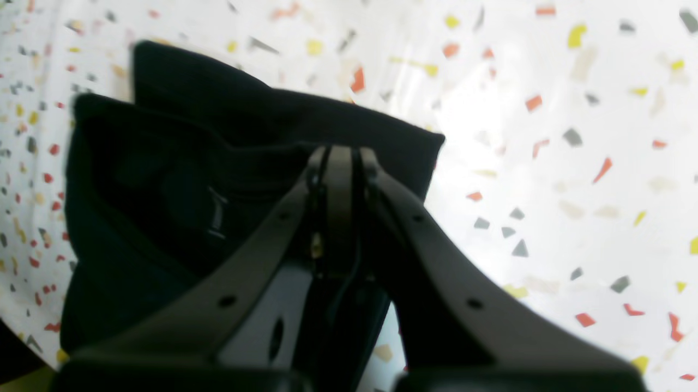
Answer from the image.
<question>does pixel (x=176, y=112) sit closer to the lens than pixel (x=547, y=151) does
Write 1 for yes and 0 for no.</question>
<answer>0</answer>
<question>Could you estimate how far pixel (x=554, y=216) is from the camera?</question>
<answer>The distance from the camera to pixel (x=554, y=216) is 6.3 in.</answer>
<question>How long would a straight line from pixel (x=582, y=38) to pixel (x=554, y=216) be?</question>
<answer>The actual distance between pixel (x=582, y=38) and pixel (x=554, y=216) is close to 3.6 in.</answer>
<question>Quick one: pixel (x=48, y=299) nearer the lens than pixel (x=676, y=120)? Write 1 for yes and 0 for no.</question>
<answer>0</answer>
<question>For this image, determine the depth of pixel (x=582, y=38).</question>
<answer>The distance between the lens and pixel (x=582, y=38) is 5.9 in.</answer>
